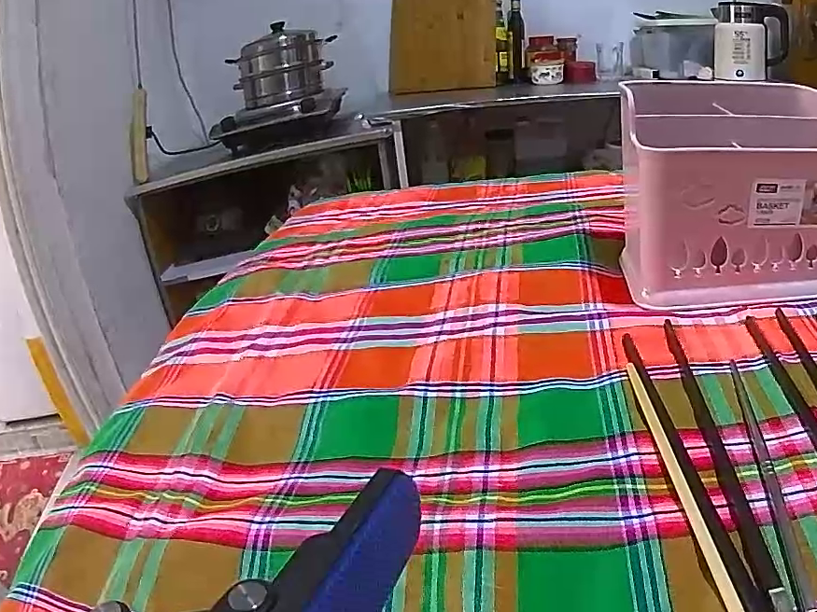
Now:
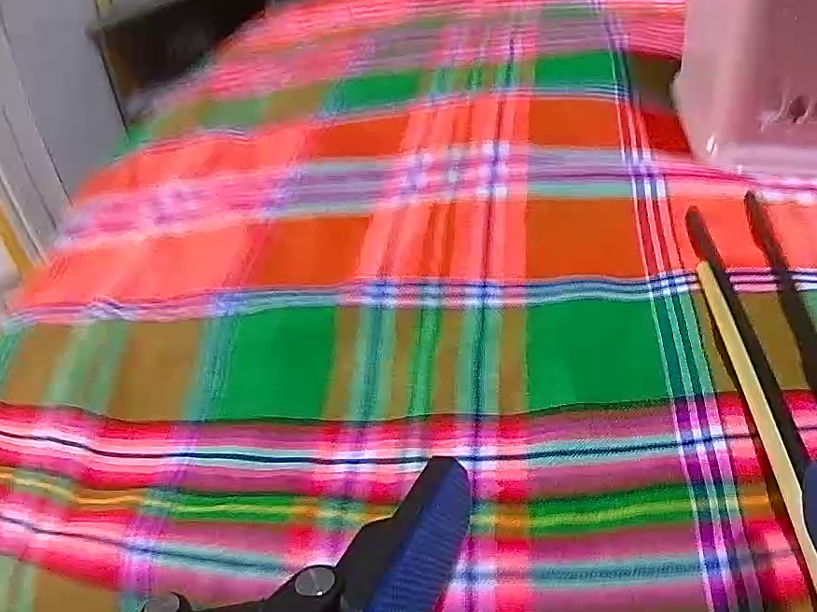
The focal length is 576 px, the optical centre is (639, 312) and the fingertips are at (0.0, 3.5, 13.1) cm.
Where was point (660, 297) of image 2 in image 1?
[603, 386]
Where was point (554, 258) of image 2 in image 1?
[535, 368]
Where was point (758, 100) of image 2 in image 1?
[667, 259]
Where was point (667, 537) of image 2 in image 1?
[599, 503]
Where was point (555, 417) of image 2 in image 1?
[534, 449]
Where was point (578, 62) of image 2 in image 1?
[553, 245]
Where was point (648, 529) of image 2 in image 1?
[588, 499]
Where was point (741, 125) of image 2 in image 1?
[660, 277]
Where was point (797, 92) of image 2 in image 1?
[696, 250]
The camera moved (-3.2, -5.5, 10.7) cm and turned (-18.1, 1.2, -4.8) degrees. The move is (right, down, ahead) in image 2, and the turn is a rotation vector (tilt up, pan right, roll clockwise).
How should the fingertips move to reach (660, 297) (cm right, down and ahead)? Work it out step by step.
Same point in image 1: (603, 386)
Lens distortion: small
Without the rotation = (603, 386) rotated by (18.1, -1.2, 4.8) degrees = (592, 199)
Shift in y = 199 - 297 = -98 px
Pixels from centre = 199 - 312 = -113 px
Depth = (focal length * move down - pixels from centre * move ahead) / shift = (576 * (-5.5) - (-113) * 10.7) / (-98) = (-3168 - (-1209.1)) / (-98) = -1958.9 / (-98) = 20.0 cm
Right of the camera = (x - centre x) * depth / focal length = (660 - 639) * 20.0 / 576 = 0.7 cm
Down from the camera = (y - centre y) * depth / focal length = (297 - 312) * 20.0 / 576 = -0.5 cm
From the fingertips = (right, down, depth) - fingertips = (0.7, -0.5, 20.0) - (0.0, 3.5, 13.1) = (0.7, -4.0, 6.9) cm
Is that point where the fingertips would close? no
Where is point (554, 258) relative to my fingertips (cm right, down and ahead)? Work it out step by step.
Same point in image 1: (535, 368)
Lens distortion: small
Without the rotation = (535, 368) rotated by (18.1, -1.2, 4.8) degrees = (523, 174)
Shift in y = 174 - 258 = -84 px
Pixels from centre = 174 - 312 = -138 px
Depth = (focal length * move down - pixels from centre * move ahead) / shift = (576 * (-5.5) - (-138) * 10.7) / (-84) = (-3168 - (-1476.6)) / (-84) = -1691.4 / (-84) = 20.1 cm
Right of the camera = (x - centre x) * depth / focal length = (554 - 639) * 20.1 / 576 = -3.0 cm
Down from the camera = (y - centre y) * depth / focal length = (258 - 312) * 20.1 / 576 = -1.9 cm
From the fingertips = (right, down, depth) - fingertips = (-3.0, -1.9, 20.1) - (0.0, 3.5, 13.1) = (-3.0, -5.4, 7.0) cm
Is that point where the fingertips would close? no
